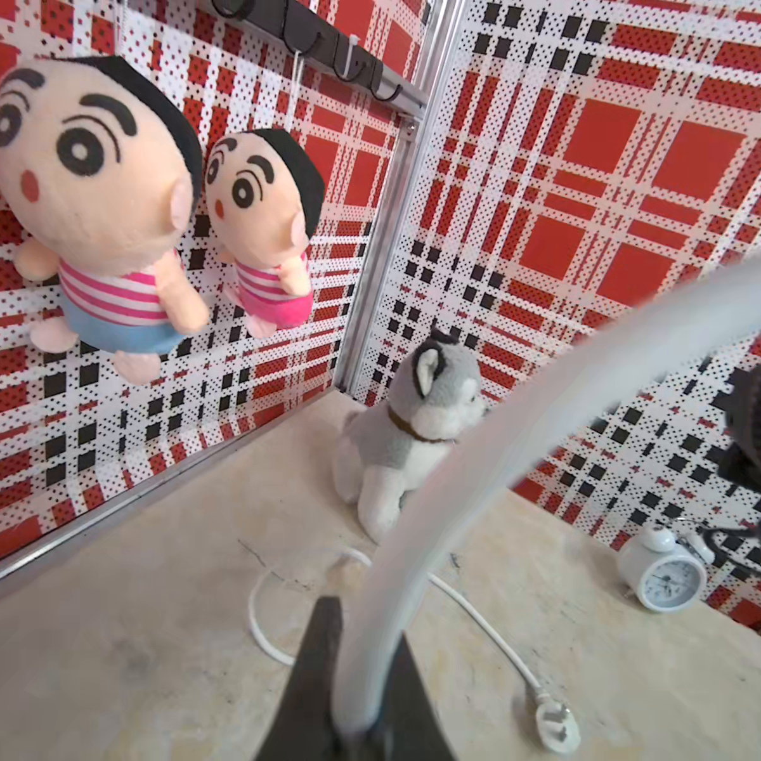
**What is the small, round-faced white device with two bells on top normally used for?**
Telling the time and sounding an alarm

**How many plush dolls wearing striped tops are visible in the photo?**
There are two plush dolls wearing striped tops.

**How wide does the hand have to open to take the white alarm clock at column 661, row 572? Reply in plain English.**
Somewhere near 104 millimetres.

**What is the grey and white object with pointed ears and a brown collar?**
A plush toy dog

